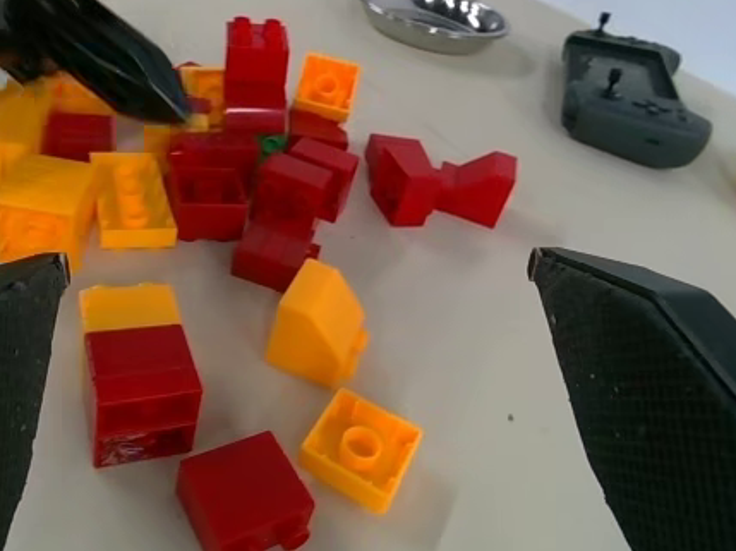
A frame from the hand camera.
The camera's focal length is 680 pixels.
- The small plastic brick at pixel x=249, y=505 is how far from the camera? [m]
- The depth is 0.189 meters.
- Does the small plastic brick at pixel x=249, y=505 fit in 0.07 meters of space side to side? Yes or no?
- yes
